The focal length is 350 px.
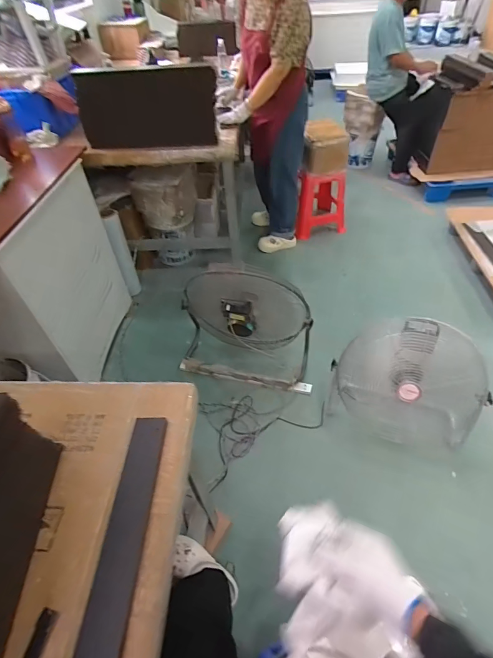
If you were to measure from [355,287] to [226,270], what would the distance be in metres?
1.105

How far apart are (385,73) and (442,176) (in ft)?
2.441

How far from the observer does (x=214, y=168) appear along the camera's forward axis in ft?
6.876

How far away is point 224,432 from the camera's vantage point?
145.4 cm

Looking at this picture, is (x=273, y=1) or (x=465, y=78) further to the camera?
(x=465, y=78)

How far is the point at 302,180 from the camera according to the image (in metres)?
1.991

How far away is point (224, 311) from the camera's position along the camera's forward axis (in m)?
1.339

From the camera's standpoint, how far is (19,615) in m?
0.475

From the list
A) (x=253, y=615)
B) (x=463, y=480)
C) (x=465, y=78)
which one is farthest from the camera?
(x=465, y=78)

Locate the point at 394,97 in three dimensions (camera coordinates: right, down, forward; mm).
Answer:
(949, -1491, 2277)

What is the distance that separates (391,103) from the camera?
2335 mm

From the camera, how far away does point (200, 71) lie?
126.1 centimetres

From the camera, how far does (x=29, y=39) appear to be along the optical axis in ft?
4.197

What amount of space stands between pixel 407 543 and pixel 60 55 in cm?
225.9

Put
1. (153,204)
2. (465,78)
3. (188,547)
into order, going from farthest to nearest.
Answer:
1. (465,78)
2. (153,204)
3. (188,547)

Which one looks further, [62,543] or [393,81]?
[393,81]

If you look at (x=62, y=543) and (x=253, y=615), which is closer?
(x=62, y=543)

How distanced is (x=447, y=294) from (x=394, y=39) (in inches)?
59.10

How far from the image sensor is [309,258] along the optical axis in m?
2.228

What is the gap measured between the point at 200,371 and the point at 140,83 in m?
1.147

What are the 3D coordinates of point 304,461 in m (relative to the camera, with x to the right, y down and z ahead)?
(0.232, 0.524, 1.406)

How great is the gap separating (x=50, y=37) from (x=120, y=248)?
815 mm

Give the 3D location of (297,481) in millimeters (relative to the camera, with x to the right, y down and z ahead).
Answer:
(198, 593, 1377)
